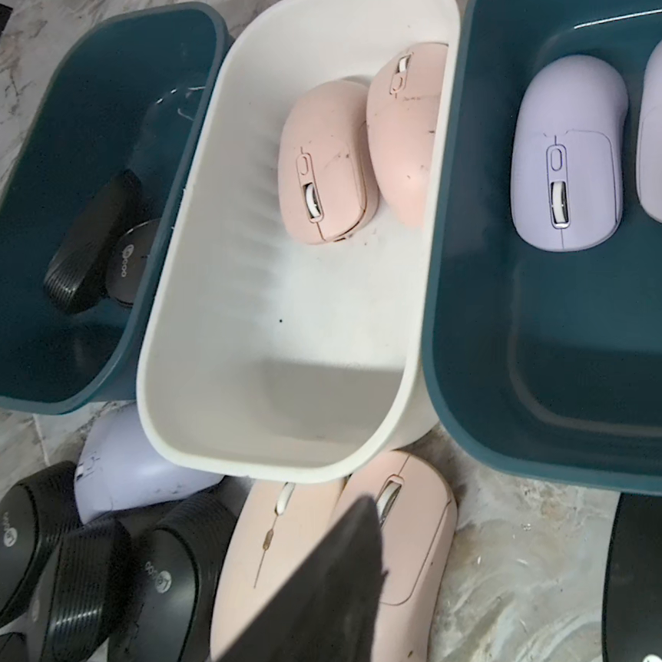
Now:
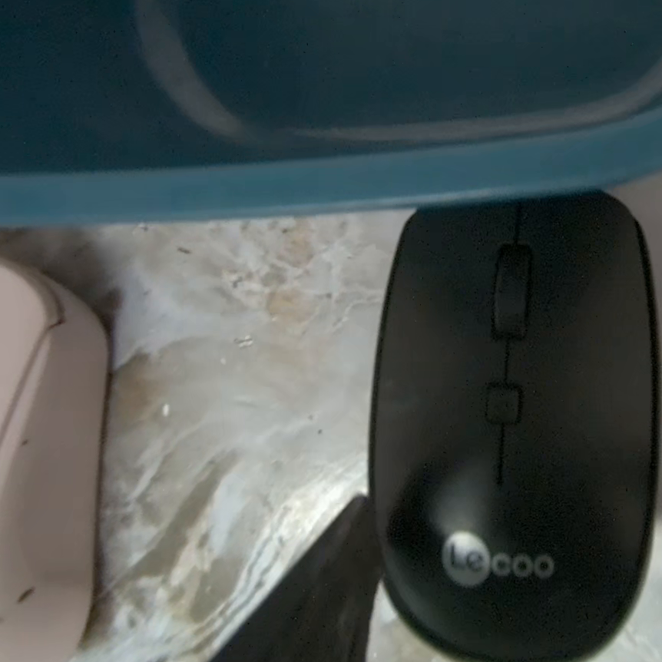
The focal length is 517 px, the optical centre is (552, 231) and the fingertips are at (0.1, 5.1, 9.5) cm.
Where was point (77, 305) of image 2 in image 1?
[451, 492]
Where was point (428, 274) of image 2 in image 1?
[638, 511]
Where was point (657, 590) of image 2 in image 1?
out of view
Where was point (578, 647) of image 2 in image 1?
out of view
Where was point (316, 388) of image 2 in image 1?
[562, 563]
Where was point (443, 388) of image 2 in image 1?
[645, 574]
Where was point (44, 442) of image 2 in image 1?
[434, 567]
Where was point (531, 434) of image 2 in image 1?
out of view
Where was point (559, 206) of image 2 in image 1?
out of view
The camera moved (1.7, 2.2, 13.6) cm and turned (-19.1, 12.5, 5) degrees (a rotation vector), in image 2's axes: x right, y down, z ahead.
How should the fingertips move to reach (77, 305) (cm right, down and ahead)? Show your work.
Same point in image 1: (451, 492)
Lens distortion: small
Without the rotation = (451, 492) rotated by (19.1, -12.5, -5) degrees = (359, 321)
Parallax in x = 359 − 77 = 282 px
Pixels from centre = 359 − 552 = -193 px
Depth = (focal length × move right − pixels from centre × move ahead) / parallax = (517 × 1.7 − (-193) × 13.6) / 282 = (878.9 − (-2624.8)) / 282 = 3503.7 / 282 = 12.4 cm
Right of the camera = (x − centre x) × depth / focal length = (77 − 552) × 12.4 / 517 = -11.4 cm
Down from the camera = (y − centre y) × depth / focal length = (305 − 231) × 12.4 / 517 = 1.8 cm
Offset = (right, down, depth) − fingertips = (-11.4, 1.8, 12.4) − (0.1, 5.1, 9.5) = (-11.5, -3.3, 2.9) cm
If I closed now, would that point be between the fingertips? no
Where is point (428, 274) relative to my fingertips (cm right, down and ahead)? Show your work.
Same point in image 1: (638, 511)
Lens distortion: small
Without the rotation = (638, 511) rotated by (19.1, -12.5, -5) degrees = (535, 311)
Parallax in x = 535 − 428 = 107 px
Pixels from centre = 535 − 552 = -17 px
Depth = (focal length × move right − pixels from centre × move ahead) / parallax = (517 × 1.7 − (-17) × 13.6) / 107 = (878.9 − (-231.2)) / 107 = 1110.1 / 107 = 10.4 cm
Right of the camera = (x − centre x) × depth / focal length = (428 − 552) × 10.4 / 517 = -2.5 cm
Down from the camera = (y − centre y) × depth / focal length = (274 − 231) × 10.4 / 517 = 0.9 cm
Offset = (right, down, depth) − fingertips = (-2.5, 0.9, 10.4) − (0.1, 5.1, 9.5) = (-2.6, -4.2, 0.9) cm
If I closed now, would that point be between the fingertips? no
